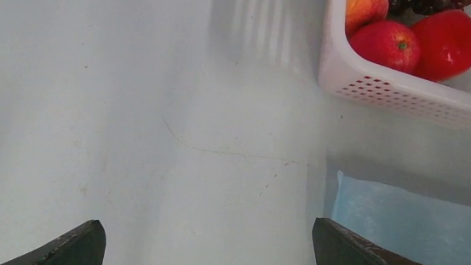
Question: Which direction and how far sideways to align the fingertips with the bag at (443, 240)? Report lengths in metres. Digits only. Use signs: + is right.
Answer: 0.261

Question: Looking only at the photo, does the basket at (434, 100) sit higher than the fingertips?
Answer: yes

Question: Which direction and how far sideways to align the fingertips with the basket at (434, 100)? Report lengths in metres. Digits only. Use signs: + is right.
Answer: 0.208

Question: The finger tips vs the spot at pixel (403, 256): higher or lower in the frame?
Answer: higher

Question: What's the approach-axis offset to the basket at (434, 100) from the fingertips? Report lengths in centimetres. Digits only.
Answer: 19.1

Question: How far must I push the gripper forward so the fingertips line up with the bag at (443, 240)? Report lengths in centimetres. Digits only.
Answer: 12.9

